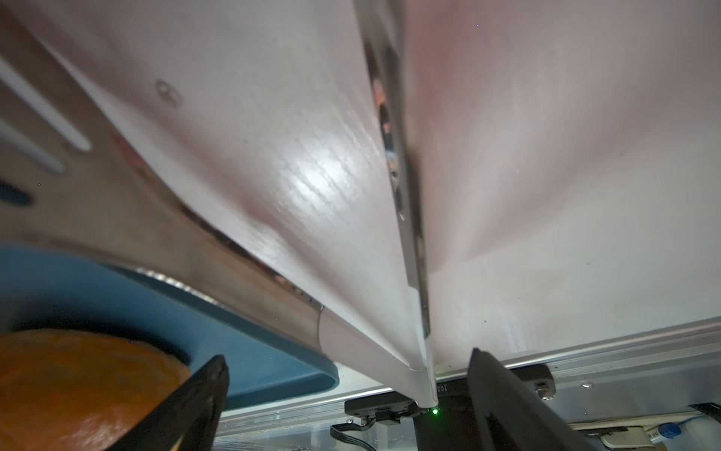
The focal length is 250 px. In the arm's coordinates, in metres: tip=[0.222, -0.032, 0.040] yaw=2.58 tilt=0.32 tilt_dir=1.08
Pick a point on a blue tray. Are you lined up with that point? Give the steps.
Blue tray: at (58, 292)
Spot straight below the gripper: (349, 285)
Offset right in the image ≈ -0.135 m
Offset up in the image ≈ 0.000 m
Image right, in the arm's axes = (cos(yaw), sin(yaw)) = (cos(2.58), sin(2.58)) = (-0.846, 0.533)
Image up, in the arm's axes = (-sin(yaw), cos(yaw)) = (-0.533, -0.846)
Move = offset right · image right + offset up · image up = -0.135 · (-0.846, 0.533) + 0.000 · (-0.533, -0.846) = (0.114, -0.072) m
Goal = tip + move = (0.222, -0.032) + (0.114, -0.072) = (0.336, -0.104) m
Length of the move = √(0.114² + (-0.072)²) = 0.135 m
Lined up (within 0.02 m)? 0.135 ≥ 0.02, so no
